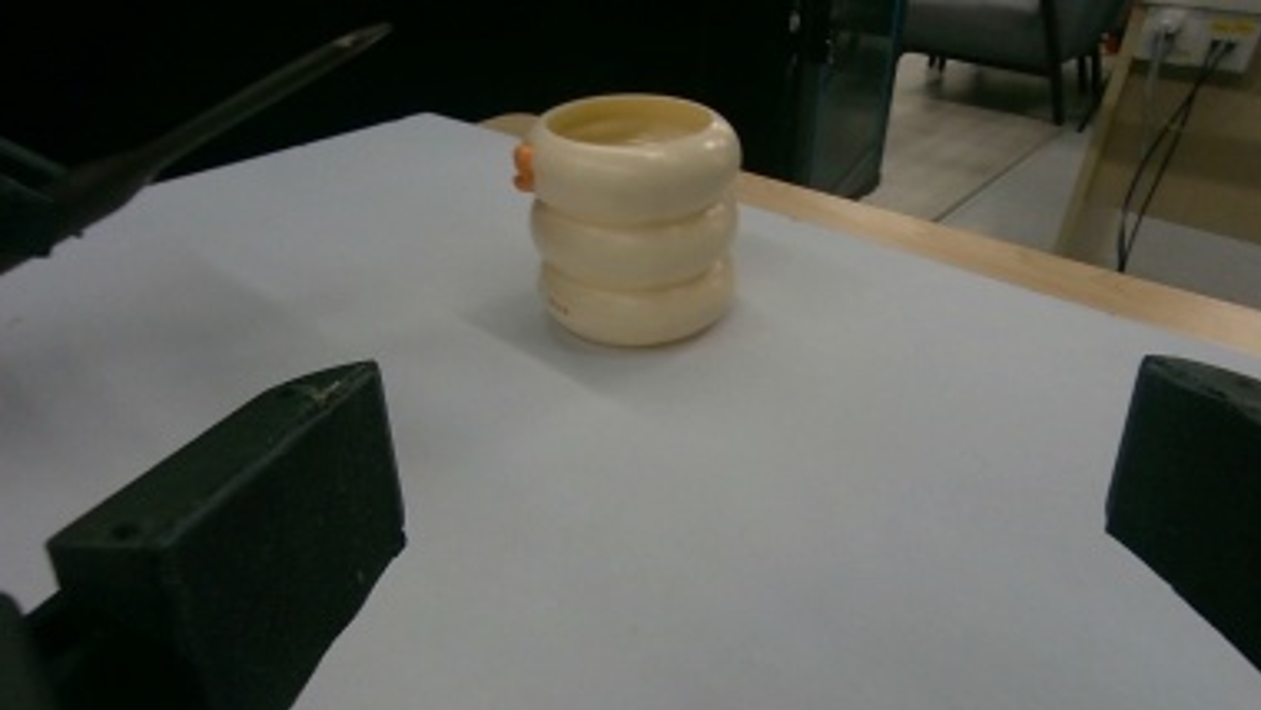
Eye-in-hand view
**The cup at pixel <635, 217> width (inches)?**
I'd estimate 3.8in.

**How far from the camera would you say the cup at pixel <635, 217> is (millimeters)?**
It's roughly 315mm from the lens.

